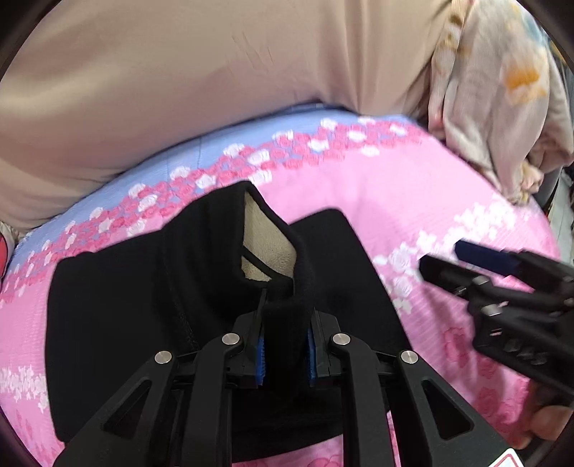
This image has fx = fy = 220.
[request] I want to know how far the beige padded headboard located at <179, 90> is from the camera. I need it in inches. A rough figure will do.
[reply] About 10 inches
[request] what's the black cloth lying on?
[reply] a pink floral bed cover
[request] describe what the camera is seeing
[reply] A black gripper is over a crumpled piece of black cloth on a pink floral bed cover, with a beige surface behind it and another black device at the right.
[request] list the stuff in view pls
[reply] Black cloth, a pink floral cover, black gripper fingers, another black device, a beige surface behind and a pale patterned fabric.
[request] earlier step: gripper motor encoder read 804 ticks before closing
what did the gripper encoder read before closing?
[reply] It read 804 ticks.
